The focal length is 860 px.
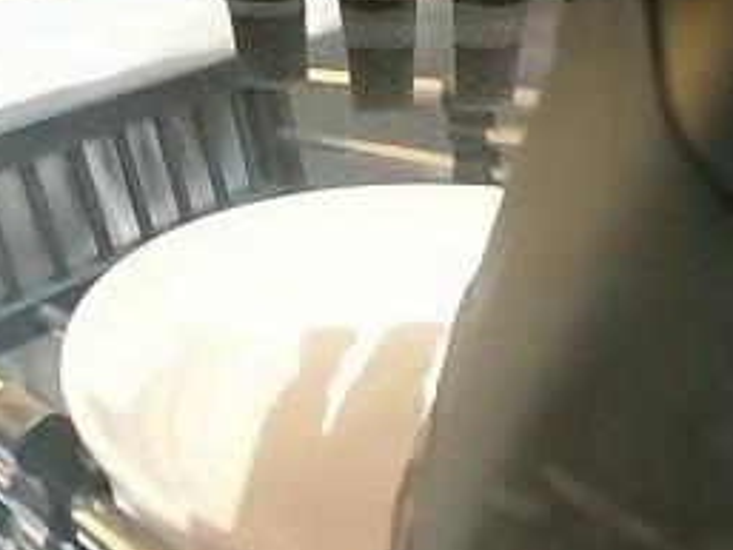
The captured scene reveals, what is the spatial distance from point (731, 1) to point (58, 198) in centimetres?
39.0

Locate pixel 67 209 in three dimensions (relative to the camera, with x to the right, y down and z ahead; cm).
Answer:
(-13.1, -3.0, 40.8)

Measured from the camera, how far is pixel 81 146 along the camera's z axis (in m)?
0.406

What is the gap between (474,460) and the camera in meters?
0.076

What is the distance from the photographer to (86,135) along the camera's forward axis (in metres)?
0.406

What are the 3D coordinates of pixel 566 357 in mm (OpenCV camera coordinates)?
(15, 6, 65)

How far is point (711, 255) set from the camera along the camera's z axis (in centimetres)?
5.3

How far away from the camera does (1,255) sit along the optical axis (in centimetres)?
39.5

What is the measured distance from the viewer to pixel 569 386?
0.065 m

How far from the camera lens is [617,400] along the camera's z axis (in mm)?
62

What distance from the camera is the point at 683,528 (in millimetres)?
66

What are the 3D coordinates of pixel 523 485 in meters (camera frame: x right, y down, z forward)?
(0.013, 0.017, 0.071)

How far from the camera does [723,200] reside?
0.051m
